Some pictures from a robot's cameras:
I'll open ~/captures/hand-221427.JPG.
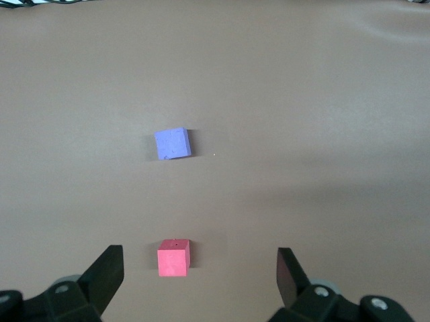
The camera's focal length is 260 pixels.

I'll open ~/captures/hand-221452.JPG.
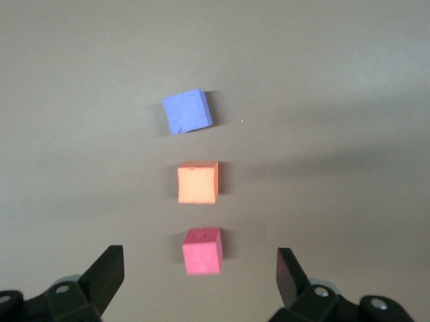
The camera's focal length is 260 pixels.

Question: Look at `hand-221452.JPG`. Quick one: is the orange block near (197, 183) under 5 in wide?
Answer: Yep.

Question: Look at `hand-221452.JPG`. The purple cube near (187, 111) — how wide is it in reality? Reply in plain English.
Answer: The width across the purple cube near (187, 111) works out to 2.7 in.

